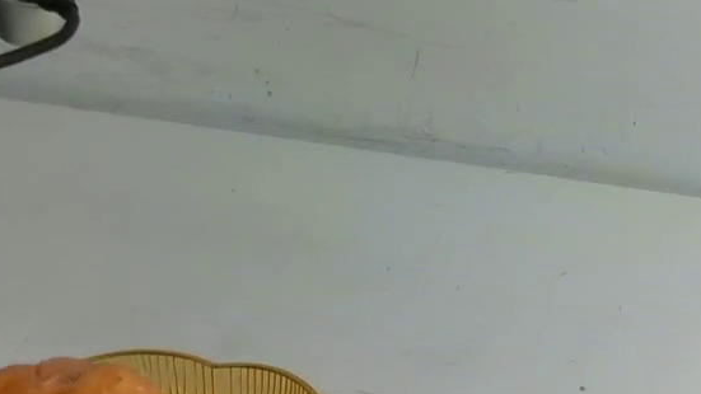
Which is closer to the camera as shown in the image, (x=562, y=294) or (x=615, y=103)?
(x=562, y=294)

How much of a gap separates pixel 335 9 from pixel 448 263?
0.753 feet

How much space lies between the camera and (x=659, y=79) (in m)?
0.763

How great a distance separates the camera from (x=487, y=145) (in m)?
0.864

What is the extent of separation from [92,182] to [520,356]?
16.02 inches

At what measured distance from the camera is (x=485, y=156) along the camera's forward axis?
0.870m

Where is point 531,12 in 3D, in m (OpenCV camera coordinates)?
(0.123, -0.128, 0.785)

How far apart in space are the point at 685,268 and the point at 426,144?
255 mm

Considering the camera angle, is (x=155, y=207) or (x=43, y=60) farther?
(x=43, y=60)

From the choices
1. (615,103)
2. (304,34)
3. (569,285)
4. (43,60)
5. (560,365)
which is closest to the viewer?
(560,365)

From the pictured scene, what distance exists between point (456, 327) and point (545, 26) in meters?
0.233

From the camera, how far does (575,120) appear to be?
815 mm

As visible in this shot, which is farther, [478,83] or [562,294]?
[478,83]

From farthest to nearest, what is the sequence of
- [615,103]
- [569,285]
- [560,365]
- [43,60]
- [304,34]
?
[43,60], [304,34], [615,103], [569,285], [560,365]

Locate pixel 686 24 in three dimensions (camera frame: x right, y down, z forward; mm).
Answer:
(218, -113, 732)

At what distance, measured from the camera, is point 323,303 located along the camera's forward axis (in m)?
0.722

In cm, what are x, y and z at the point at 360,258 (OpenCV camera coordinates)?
(0.7, 4.1, 76.6)

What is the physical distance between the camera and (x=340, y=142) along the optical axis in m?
0.928

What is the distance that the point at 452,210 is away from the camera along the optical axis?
810mm

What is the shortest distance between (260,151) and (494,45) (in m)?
0.221

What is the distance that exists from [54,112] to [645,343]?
0.610 m

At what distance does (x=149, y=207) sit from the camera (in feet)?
2.848

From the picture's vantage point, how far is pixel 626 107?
78.8 centimetres
